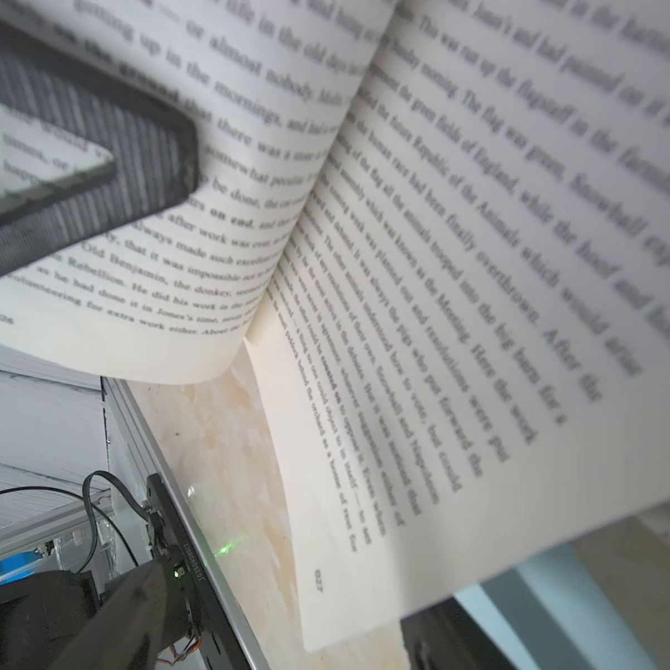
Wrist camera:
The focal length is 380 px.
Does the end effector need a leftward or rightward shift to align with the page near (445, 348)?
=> Right.
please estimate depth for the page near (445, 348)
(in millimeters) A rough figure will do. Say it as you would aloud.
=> Ninety-eight millimetres.
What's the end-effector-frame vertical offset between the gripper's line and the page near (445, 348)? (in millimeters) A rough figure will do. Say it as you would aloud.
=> Forty-four millimetres up.
